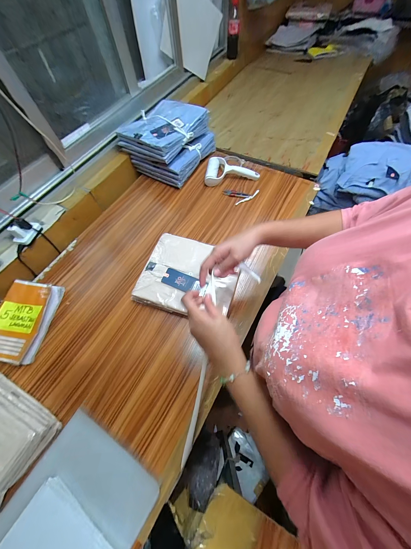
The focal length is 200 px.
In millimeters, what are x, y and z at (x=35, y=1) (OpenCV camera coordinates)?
(-456, -732, 546)

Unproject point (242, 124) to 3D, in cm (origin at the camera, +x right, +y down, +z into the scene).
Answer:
(16.6, -67.1, 90.8)

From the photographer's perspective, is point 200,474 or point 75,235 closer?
point 200,474

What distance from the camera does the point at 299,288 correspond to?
272 mm

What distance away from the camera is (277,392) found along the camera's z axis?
0.222 metres

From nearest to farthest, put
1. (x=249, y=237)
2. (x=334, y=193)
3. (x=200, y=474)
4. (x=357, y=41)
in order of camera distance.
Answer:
(x=249, y=237)
(x=200, y=474)
(x=334, y=193)
(x=357, y=41)

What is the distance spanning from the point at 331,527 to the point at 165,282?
1.519ft

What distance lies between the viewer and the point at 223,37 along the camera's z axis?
111.8 cm

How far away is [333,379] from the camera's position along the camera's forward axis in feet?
0.564

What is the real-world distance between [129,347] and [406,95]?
221.1 centimetres

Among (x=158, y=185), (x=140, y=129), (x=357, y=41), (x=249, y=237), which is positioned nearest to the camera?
(x=249, y=237)

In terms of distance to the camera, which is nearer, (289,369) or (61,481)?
(289,369)

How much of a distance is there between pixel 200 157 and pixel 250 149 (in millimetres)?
207

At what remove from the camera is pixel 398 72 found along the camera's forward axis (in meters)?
1.300

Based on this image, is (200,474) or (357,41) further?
(357,41)

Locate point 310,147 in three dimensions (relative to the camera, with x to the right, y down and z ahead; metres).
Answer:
(0.417, -0.505, 0.808)

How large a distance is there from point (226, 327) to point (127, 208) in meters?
0.580

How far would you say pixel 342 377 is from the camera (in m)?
0.166

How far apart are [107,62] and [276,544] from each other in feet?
4.129

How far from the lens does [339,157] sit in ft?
2.914

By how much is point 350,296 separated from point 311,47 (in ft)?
5.968

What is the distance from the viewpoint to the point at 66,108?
0.719 m

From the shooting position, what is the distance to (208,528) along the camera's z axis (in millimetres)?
358
